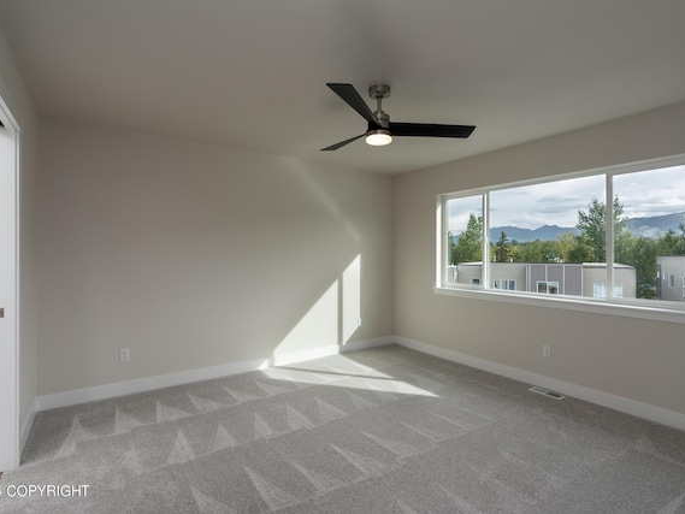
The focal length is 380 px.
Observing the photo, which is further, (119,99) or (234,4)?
(119,99)

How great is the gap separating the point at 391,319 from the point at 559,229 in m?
2.64

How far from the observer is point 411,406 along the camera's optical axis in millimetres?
3415

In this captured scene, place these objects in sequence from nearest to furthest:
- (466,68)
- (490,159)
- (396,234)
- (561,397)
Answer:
(466,68) < (561,397) < (490,159) < (396,234)

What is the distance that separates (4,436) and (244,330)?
2.24 metres

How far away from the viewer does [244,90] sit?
2.77 metres

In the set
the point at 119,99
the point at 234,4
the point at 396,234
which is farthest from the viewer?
the point at 396,234

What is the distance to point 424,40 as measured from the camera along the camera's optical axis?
6.98ft

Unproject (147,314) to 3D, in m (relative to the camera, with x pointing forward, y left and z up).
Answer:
(3.79, 1.93, -0.57)

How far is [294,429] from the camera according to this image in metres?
2.97

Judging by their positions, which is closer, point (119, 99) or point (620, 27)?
point (620, 27)

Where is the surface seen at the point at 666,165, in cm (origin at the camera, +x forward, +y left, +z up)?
(316, -269, 76)

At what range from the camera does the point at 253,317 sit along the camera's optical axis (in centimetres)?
443

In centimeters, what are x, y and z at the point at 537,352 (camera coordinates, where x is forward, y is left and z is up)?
(393, -201, -98)

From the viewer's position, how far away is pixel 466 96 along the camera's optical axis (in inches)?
113

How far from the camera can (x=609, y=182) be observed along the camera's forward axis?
138 inches

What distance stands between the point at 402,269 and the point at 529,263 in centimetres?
182

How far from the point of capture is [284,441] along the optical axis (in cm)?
279

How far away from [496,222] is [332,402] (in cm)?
280

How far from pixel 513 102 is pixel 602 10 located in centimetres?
110

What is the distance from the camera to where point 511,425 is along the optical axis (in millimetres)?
3037

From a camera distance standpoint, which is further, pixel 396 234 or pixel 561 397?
pixel 396 234

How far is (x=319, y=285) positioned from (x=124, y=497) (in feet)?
10.2
